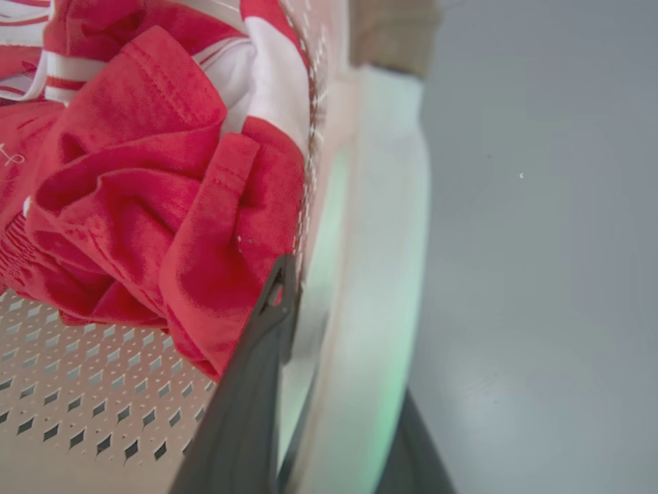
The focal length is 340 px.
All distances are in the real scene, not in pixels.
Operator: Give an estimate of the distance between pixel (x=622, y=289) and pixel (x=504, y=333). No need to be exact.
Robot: 3 inches
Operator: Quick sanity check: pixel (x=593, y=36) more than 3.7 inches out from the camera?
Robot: yes
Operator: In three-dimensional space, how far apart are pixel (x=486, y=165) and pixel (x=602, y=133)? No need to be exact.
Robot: 3 inches
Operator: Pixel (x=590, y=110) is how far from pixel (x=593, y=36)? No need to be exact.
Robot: 2 inches
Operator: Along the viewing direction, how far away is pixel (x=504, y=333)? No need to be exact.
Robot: 10 inches
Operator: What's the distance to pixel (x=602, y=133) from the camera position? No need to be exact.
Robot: 10 inches
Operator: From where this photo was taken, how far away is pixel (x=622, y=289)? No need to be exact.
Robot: 9 inches
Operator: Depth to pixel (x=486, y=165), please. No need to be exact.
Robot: 10 inches
